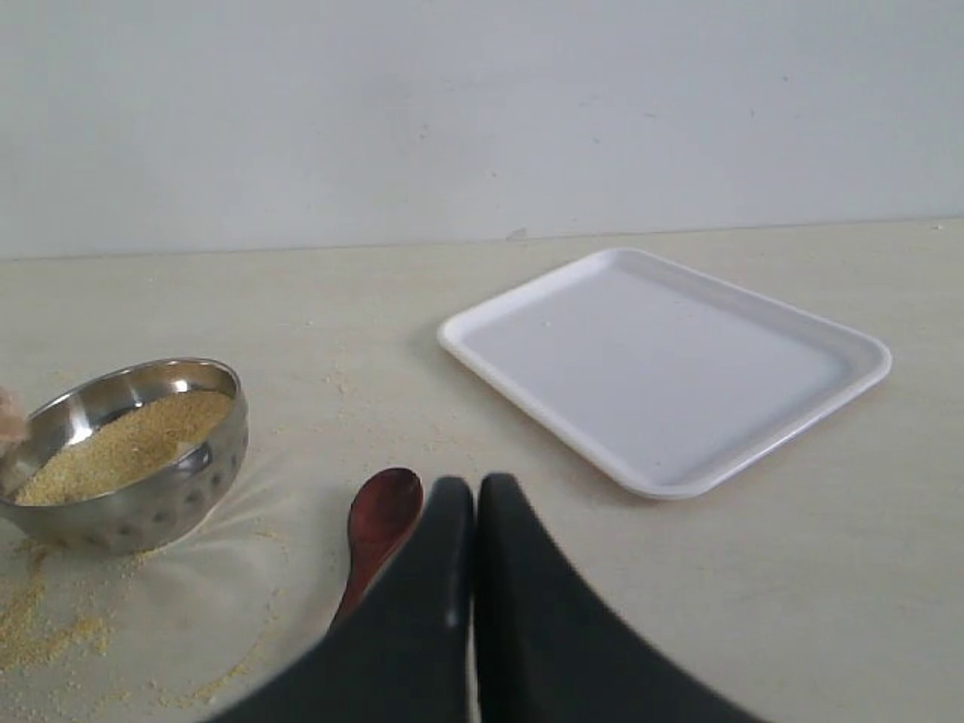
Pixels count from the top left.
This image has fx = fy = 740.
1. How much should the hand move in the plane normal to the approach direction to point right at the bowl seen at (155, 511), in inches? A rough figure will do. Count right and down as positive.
-6, 6
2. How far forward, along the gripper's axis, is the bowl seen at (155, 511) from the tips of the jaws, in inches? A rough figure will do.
9
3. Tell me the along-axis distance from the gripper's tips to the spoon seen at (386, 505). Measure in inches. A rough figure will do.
10
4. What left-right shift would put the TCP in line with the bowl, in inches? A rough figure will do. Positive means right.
-6
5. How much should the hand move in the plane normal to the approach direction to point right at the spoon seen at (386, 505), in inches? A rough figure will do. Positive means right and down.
-2, 6
